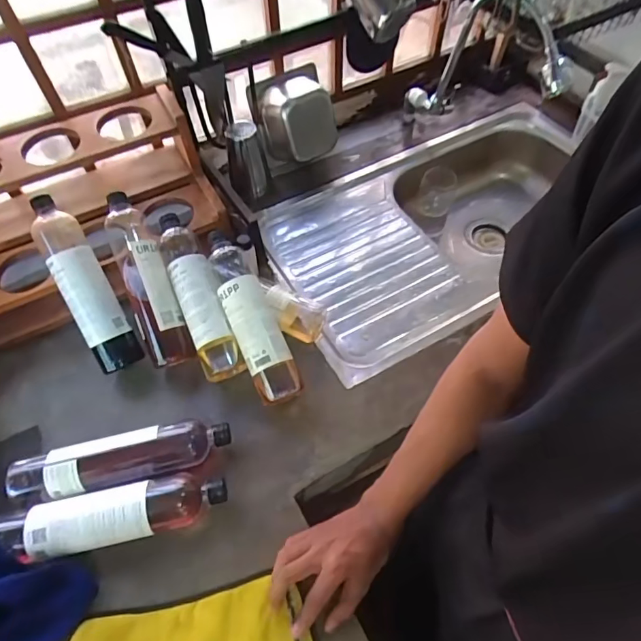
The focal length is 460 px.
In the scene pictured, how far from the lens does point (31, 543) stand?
0.54m

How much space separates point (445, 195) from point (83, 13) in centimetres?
76.1

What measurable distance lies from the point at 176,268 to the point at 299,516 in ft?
1.30

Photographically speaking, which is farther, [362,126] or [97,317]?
[362,126]

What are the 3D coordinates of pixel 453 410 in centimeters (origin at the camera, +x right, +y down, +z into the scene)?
(13.4, 9.1, 46.6)

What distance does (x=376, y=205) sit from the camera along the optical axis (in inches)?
37.59

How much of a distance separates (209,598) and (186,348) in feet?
1.09

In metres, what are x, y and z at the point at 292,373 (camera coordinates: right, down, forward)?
(-0.040, 0.076, 0.665)

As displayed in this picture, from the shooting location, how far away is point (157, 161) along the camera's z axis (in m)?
0.89

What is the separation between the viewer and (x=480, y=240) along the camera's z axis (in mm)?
1072

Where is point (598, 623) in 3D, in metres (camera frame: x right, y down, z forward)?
(0.149, 0.162, 0.247)

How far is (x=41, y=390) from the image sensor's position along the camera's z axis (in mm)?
709

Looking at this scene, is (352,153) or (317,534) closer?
(317,534)

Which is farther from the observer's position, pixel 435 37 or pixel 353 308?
pixel 435 37

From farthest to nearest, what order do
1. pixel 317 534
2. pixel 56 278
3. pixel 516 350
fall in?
1. pixel 56 278
2. pixel 317 534
3. pixel 516 350

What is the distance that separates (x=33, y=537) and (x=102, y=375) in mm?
230

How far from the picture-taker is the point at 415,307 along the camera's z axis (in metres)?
0.81

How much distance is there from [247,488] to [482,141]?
3.051 feet

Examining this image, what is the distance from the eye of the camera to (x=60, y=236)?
0.69 meters

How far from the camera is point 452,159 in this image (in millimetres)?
1066

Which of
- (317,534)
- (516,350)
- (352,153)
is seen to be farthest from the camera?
(352,153)

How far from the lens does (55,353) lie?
0.74 m

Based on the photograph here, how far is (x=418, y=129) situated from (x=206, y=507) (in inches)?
36.79
